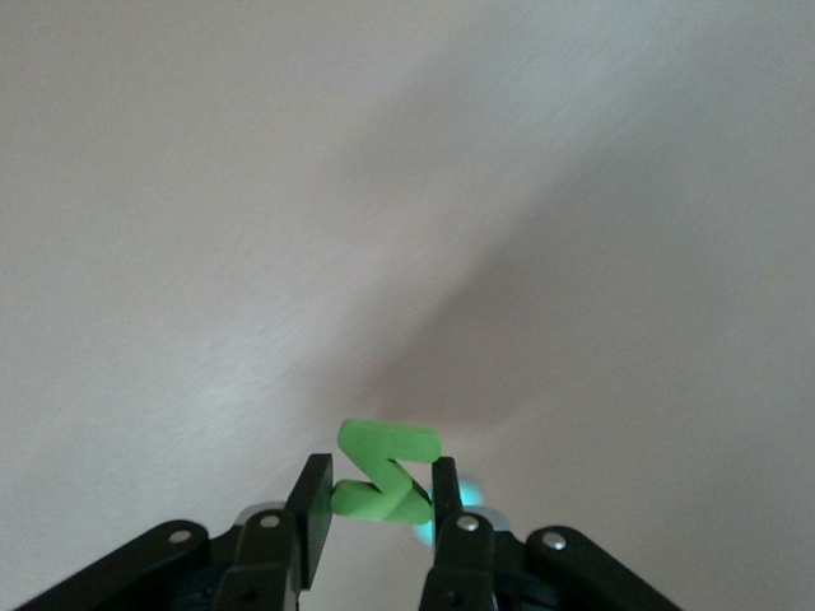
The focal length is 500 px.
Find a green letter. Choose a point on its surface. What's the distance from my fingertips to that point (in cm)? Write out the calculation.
Where the fingertips would meet: at (380, 497), depth ≈ 16.4 cm
Green letter: at (385, 472), depth ≈ 15.0 cm
Forward = object depth − fingertip depth = 15.0 − 16.4 = -1.4 cm
Right of the fingertips ≈ 0.2 cm
Down from the fingertips ≈ -1.3 cm
Total distance = √(forward² + right² + down²) = √((-1.4)² + 0.2² + (-1.3)²) = 1.9 cm
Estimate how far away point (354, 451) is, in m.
0.150
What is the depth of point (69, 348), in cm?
18.9
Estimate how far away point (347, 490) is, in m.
0.152
